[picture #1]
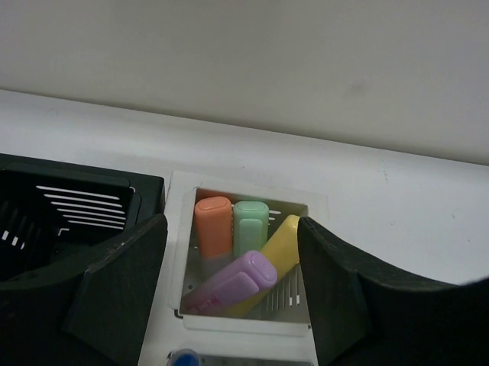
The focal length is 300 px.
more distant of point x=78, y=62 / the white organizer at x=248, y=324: Point x=78, y=62
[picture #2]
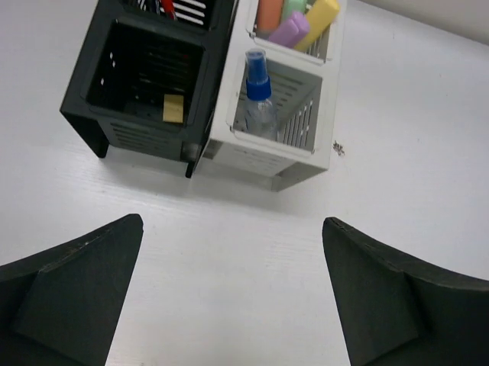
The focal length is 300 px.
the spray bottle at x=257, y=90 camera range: 26.5 cm
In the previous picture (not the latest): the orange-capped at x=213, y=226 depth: 18.5 cm
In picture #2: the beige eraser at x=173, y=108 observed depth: 33.1 cm
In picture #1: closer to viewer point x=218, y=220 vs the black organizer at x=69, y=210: Point x=218, y=220
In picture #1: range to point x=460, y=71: 29.6 cm
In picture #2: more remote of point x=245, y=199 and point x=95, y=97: Point x=245, y=199
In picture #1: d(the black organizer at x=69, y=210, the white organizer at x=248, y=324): 15.1 cm
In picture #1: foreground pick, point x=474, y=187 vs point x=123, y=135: Point x=123, y=135
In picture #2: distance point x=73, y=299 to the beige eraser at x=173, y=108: 27.1 cm
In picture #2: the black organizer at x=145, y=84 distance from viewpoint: 32.0 cm
